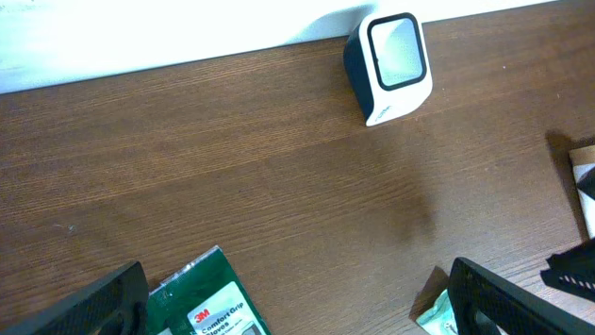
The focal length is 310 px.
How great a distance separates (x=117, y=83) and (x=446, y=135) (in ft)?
1.490

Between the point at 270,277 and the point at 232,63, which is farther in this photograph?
the point at 232,63

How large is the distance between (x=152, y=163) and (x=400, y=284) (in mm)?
345

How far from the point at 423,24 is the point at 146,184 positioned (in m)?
0.473

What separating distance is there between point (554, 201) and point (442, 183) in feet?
0.639

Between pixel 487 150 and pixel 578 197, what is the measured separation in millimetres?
172

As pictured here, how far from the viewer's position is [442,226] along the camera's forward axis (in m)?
0.420

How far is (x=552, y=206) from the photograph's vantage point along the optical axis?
461 millimetres

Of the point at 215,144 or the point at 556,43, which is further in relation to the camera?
the point at 556,43

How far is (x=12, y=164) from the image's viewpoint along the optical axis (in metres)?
0.340

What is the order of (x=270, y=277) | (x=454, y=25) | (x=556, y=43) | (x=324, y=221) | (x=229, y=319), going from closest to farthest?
(x=229, y=319)
(x=270, y=277)
(x=324, y=221)
(x=454, y=25)
(x=556, y=43)

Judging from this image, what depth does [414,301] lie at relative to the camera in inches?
15.41

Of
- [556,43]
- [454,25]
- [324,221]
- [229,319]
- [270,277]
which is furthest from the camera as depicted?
[556,43]

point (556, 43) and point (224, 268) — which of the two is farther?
point (556, 43)

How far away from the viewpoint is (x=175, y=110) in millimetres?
385

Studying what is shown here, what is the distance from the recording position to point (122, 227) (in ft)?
1.136

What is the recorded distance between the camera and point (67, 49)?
1.045 feet

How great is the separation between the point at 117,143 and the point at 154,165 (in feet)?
0.165

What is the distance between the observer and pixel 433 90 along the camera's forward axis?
464mm

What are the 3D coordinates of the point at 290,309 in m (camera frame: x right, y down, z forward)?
(-0.008, 0.168, 0.362)

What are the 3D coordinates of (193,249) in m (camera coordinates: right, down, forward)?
(-0.121, 0.095, 0.355)

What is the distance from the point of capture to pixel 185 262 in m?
0.351

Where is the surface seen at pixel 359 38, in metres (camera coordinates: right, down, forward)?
(0.074, -0.153, 0.361)
